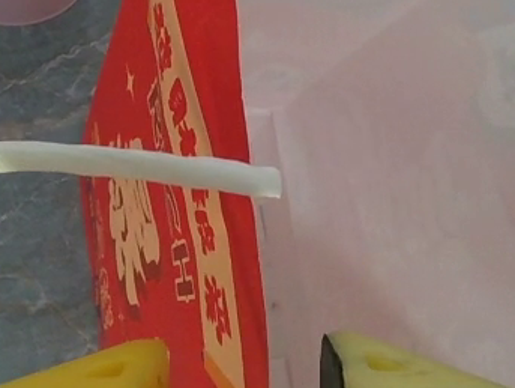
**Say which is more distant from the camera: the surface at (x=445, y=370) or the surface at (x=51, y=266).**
the surface at (x=51, y=266)

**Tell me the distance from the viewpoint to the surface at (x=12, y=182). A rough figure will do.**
34cm

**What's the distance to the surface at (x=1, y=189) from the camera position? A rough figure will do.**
34cm

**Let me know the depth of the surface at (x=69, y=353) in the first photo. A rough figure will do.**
33cm

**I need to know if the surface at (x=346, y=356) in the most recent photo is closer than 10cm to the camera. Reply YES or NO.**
YES

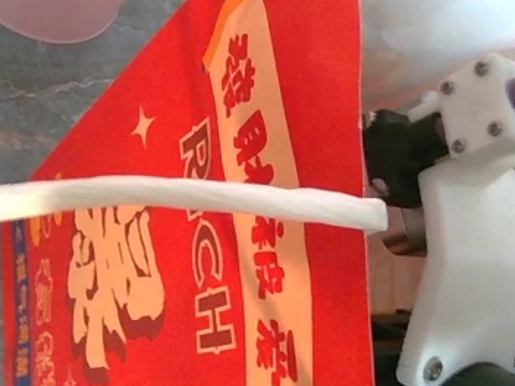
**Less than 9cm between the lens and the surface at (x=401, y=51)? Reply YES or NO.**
NO

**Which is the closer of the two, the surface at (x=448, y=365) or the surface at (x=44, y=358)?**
the surface at (x=448, y=365)

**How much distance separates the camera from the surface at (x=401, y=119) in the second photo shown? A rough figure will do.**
15cm

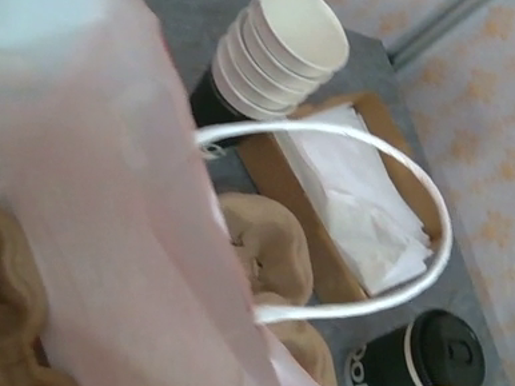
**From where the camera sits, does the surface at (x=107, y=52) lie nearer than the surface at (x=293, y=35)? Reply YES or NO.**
YES

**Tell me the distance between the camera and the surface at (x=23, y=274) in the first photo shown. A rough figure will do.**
33cm

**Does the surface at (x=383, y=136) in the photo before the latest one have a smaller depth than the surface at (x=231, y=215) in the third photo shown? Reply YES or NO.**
YES

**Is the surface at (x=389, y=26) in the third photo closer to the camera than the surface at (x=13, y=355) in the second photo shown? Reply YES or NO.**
NO

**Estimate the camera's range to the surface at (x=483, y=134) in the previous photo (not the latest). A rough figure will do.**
14cm

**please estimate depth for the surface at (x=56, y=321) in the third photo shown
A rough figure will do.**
32cm

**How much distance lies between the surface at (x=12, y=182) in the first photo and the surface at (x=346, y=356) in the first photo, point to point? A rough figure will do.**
30cm

